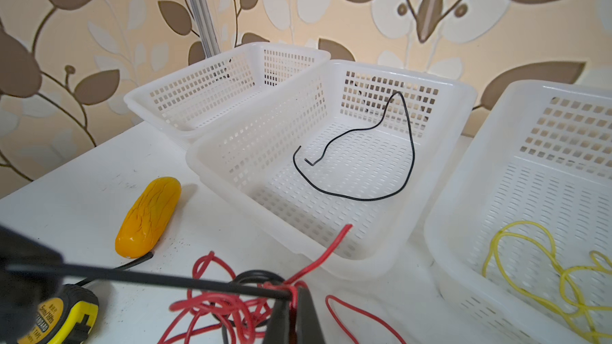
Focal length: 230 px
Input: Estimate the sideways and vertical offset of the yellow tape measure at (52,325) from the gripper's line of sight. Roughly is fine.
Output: 9 in to the left and 6 in down
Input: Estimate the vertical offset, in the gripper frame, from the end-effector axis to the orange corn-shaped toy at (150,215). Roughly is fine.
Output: 4 in down
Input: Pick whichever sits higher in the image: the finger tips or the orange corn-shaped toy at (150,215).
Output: the orange corn-shaped toy at (150,215)
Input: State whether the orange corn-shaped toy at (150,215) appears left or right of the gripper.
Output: left
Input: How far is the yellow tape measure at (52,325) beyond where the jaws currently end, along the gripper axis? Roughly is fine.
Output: about 3 in
